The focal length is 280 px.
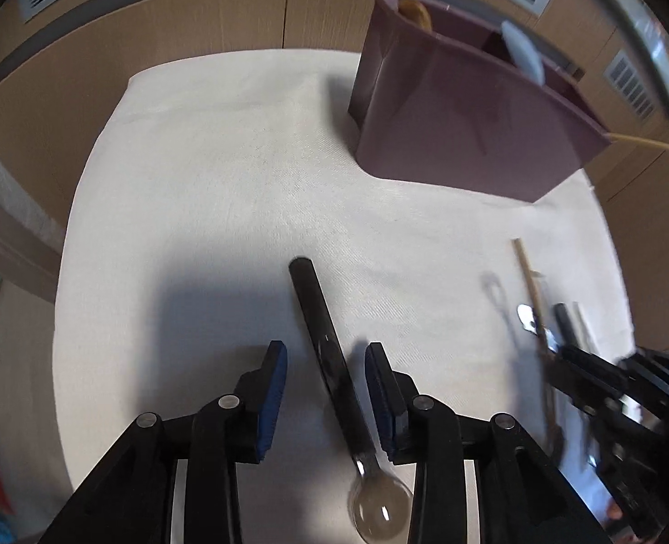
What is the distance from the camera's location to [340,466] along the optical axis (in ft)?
0.367

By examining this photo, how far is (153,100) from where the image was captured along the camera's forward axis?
172 mm

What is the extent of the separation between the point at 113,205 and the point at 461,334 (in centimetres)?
23.0

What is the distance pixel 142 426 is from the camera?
58 mm

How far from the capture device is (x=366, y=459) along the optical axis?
0.371ft

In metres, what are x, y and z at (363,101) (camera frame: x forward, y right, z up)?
(0.160, 0.020, 0.113)

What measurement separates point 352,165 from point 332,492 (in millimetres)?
190

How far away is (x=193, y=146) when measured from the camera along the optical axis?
0.159 metres

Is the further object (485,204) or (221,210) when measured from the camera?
(485,204)

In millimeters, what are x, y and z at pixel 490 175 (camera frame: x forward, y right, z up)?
(166, 109, 67)

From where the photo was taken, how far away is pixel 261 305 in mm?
133

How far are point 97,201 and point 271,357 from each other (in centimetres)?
16.2

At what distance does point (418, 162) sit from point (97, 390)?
22.9 cm

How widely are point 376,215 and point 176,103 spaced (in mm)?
188

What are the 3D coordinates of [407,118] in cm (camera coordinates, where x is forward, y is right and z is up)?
(12.2, 3.7, 7.7)

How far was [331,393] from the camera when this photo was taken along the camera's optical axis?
122 mm

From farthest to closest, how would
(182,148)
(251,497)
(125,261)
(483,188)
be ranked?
(483,188) > (182,148) > (125,261) > (251,497)

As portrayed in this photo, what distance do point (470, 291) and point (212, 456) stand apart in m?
0.157

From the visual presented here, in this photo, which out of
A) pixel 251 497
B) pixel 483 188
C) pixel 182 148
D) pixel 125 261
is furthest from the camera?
pixel 483 188

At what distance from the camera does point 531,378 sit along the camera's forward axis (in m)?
0.144

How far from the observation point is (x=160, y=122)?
0.538 feet

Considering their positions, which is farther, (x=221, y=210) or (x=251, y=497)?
(x=221, y=210)

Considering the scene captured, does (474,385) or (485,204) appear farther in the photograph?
(485,204)
